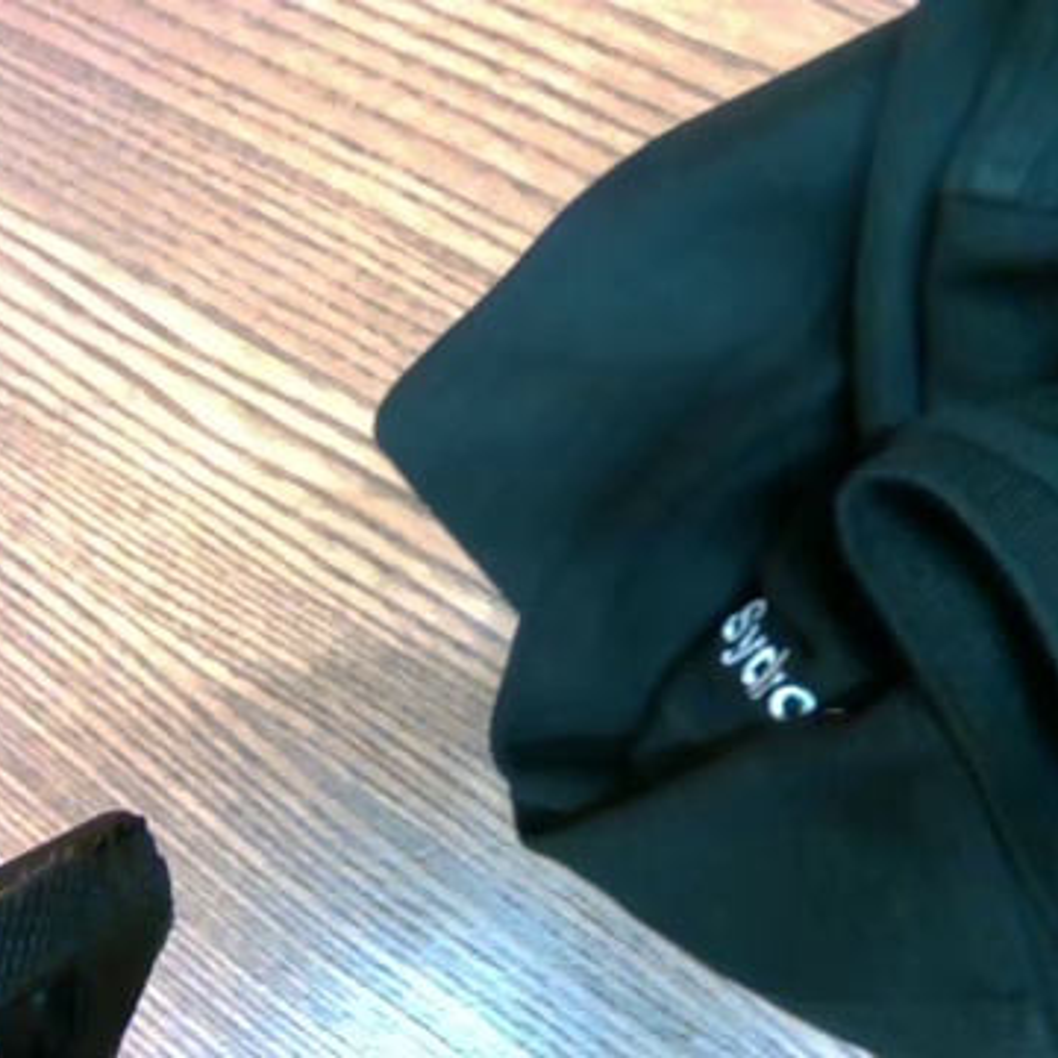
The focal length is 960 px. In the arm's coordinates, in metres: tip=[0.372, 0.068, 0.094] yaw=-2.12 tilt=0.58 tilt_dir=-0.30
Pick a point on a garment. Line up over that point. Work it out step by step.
Garment: pixel (971, 236)
Spot straight below the gripper: (688, 756)
Offset right in the picture: about 0.054 m
Offset up in the picture: about 0.098 m
Picture right, in the arm's axes = (cos(yaw), sin(yaw)) = (cos(-2.12), sin(-2.12)) = (-0.522, -0.853)
Picture up, in the arm's axes = (-sin(yaw), cos(yaw)) = (0.853, -0.522)
Move = offset right * picture right + offset up * picture up = 0.054 * (-0.522, -0.853) + 0.098 * (0.853, -0.522) = (0.055, -0.097) m
New position = tip + move = (0.372, 0.068) + (0.055, -0.097) = (0.427, -0.029) m
Distance to move = sqrt(0.055^2 + (-0.097)^2) = 0.112 m
Lined up before the move (within 0.02 m)? 0.112 >= 0.02, so no
